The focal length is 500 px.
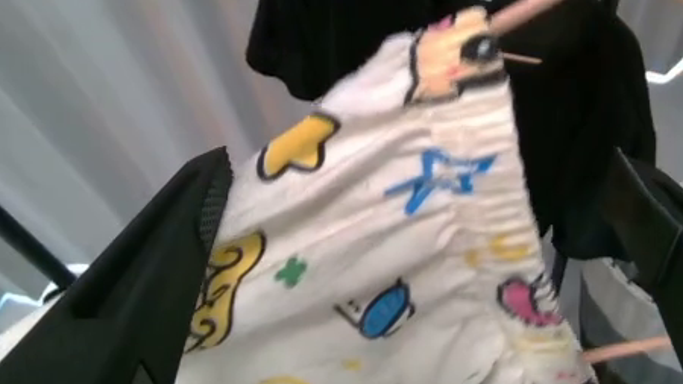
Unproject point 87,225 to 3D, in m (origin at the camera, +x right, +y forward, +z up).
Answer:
(-0.700, 1.415, -0.092)

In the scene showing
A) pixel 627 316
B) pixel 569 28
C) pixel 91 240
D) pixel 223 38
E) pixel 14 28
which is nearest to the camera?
pixel 569 28

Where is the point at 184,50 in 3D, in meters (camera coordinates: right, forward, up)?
(-0.354, 1.142, 0.321)

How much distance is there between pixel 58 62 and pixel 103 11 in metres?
0.156

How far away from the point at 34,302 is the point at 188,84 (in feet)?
2.744

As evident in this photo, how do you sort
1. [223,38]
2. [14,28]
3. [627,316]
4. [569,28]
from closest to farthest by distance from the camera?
[569,28]
[627,316]
[14,28]
[223,38]

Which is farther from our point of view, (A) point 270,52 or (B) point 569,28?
(A) point 270,52

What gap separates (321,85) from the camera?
654 millimetres

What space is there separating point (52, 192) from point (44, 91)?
30.2 centimetres

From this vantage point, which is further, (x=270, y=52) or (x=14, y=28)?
(x=14, y=28)

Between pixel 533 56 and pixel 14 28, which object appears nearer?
pixel 533 56

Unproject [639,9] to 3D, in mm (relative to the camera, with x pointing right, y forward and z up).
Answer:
(922, 1437, 564)

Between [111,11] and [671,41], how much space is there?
1685 mm

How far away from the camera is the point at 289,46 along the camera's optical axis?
0.641 m

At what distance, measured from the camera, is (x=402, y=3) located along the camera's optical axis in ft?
1.605

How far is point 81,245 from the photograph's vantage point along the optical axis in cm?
146.3

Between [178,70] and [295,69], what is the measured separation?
0.611 meters

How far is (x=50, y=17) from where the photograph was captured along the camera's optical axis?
1003mm

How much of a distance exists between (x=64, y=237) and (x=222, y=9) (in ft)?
2.625

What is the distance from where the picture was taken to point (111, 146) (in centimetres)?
126.8

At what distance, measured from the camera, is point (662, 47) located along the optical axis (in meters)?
1.585

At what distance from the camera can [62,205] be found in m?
1.340

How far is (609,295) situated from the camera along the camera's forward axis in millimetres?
807
